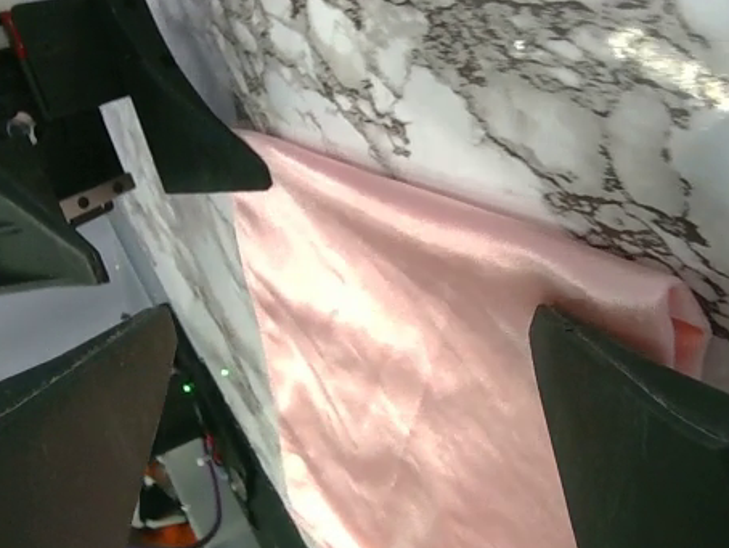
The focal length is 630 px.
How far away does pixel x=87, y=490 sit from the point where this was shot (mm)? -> 108 millimetres.
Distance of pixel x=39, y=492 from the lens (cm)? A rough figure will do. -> 9 centimetres.
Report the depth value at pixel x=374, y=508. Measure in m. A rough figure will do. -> 0.30 metres.
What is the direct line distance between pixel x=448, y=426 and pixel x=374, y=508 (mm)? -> 104 millimetres.
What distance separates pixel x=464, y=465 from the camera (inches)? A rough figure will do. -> 9 inches.
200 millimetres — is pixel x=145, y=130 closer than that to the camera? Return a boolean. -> False
